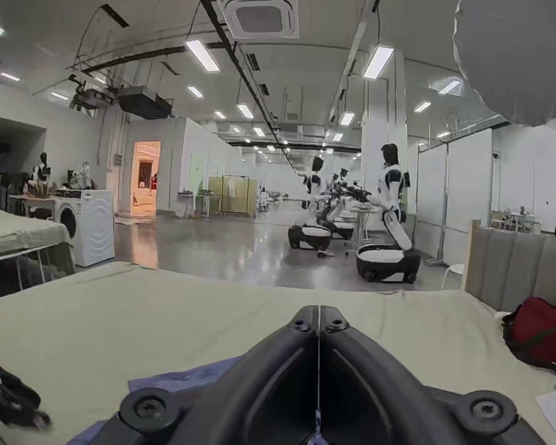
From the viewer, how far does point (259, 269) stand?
10.514 ft

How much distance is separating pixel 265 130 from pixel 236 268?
240.90 inches

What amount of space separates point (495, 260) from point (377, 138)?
5.587m

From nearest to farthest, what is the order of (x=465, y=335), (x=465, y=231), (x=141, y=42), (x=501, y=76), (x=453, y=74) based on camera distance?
(x=465, y=335) < (x=501, y=76) < (x=465, y=231) < (x=141, y=42) < (x=453, y=74)

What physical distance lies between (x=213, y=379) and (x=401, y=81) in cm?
707.9

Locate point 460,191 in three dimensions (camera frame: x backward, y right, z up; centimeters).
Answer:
(-250.7, 230.4, 37.0)

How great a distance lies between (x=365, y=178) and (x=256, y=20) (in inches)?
172.88

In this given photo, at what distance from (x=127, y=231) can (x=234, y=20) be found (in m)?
4.542

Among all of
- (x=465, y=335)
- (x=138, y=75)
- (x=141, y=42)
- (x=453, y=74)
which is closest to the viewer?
(x=465, y=335)

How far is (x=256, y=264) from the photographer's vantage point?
3.418 meters

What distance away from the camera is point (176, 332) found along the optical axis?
0.706 metres

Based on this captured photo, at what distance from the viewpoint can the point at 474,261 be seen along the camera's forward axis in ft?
3.062

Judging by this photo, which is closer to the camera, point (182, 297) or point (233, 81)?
point (182, 297)

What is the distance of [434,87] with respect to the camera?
5493 millimetres

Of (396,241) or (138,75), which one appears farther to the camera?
(138,75)

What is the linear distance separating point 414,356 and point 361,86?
23.568 ft

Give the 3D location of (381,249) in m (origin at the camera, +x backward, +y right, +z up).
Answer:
(-2.556, 1.148, -0.315)

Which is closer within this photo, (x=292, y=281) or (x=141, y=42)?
(x=292, y=281)

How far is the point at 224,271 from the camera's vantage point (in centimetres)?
308.5

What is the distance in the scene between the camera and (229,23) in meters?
2.708

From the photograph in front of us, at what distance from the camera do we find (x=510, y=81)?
2.223ft

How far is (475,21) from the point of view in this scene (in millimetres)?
671

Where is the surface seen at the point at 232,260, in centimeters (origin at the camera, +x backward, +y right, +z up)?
(-357.5, -67.7, -56.1)
